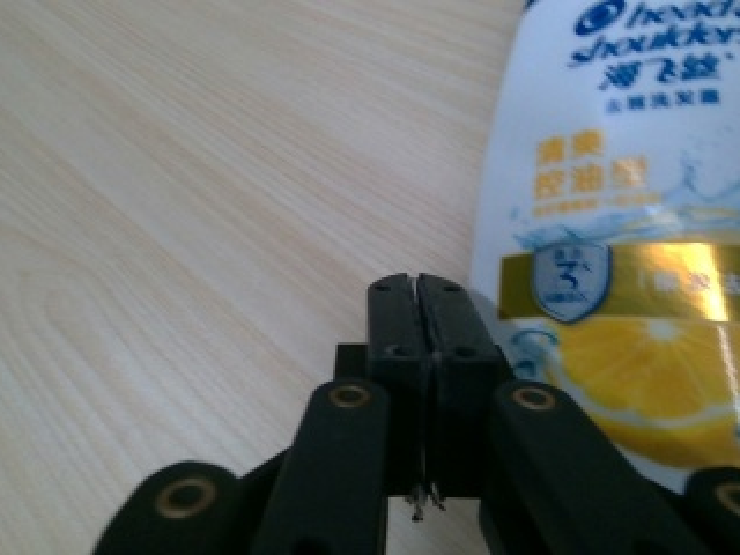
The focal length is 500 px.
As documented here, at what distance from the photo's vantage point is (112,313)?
0.15 m

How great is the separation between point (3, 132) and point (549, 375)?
0.21 m

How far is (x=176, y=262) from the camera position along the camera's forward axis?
15.0cm

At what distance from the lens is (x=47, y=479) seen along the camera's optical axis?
13.7 cm

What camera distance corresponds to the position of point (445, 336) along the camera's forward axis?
7.9 centimetres

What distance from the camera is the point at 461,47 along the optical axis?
0.15 m

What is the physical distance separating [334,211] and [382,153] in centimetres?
2.2

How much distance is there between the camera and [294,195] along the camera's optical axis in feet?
0.49

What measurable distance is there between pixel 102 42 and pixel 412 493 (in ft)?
0.66

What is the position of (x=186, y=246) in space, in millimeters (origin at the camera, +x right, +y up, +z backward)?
(-56, 10, -151)

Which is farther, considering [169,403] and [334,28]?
[334,28]

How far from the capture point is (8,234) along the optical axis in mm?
169

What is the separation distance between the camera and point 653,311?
8.7cm

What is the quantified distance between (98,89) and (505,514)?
0.19 meters

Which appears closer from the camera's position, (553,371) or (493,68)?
(553,371)

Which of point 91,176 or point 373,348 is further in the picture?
point 91,176

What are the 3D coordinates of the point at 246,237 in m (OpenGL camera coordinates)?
(-0.036, 0.012, -0.148)
